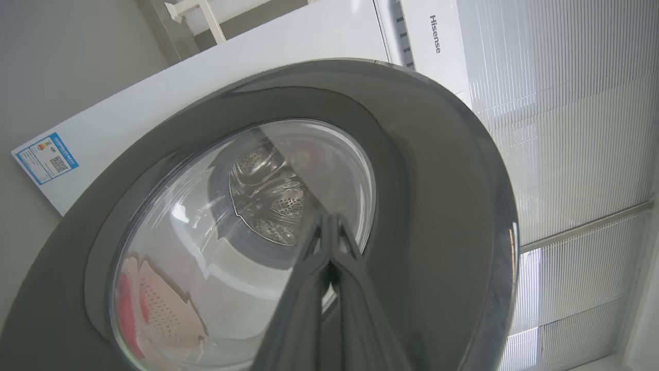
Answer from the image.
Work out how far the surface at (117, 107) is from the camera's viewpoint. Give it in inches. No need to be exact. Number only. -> 17
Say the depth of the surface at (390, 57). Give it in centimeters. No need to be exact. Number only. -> 44
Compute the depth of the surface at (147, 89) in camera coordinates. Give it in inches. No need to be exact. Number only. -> 16
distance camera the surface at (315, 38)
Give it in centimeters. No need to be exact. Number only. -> 42
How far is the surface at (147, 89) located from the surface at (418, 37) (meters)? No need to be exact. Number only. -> 0.48
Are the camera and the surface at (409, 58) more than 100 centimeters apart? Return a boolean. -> False
